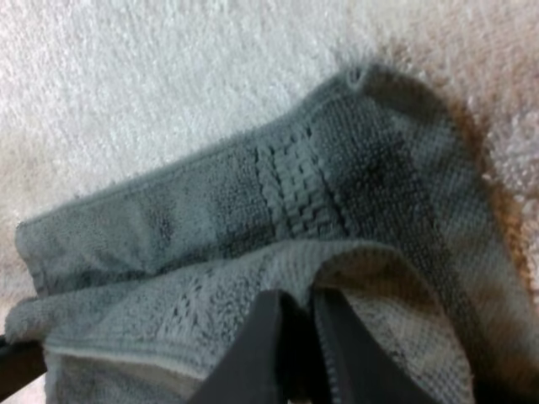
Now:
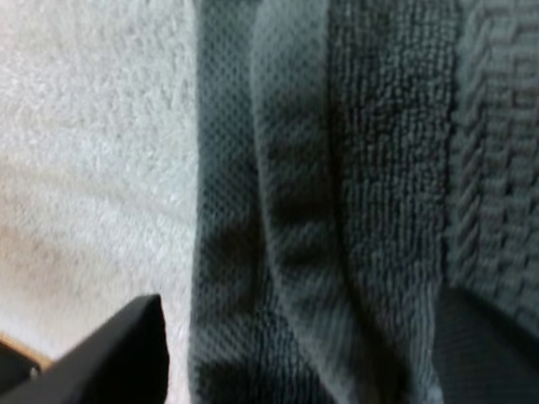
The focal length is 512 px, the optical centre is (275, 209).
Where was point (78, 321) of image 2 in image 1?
out of view
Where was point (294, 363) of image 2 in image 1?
out of view
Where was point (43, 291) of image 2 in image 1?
out of view
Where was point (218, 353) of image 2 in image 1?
out of view
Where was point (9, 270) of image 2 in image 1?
out of view
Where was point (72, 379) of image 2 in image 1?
on the gripper
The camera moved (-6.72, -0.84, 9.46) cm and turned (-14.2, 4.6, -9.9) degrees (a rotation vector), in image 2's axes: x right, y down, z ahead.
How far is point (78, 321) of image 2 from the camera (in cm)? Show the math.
Match in image 1: out of view, so can't triangulate
Depth by eye ≈ 30.8 cm
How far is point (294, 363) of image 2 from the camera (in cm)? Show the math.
Match in image 1: out of view, so can't triangulate
Depth by eye ≈ 14.2 cm
